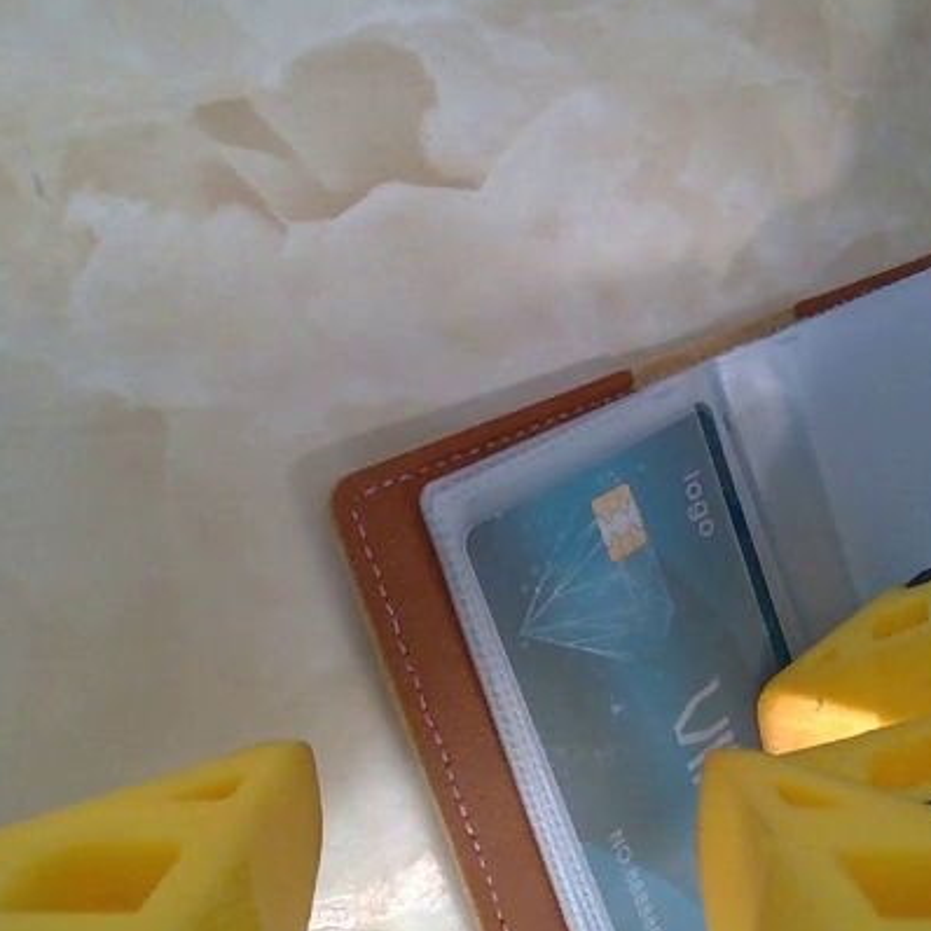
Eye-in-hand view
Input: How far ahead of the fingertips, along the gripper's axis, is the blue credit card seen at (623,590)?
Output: Looks like 56 mm.
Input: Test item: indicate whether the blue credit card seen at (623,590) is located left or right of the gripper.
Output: Looks like right.
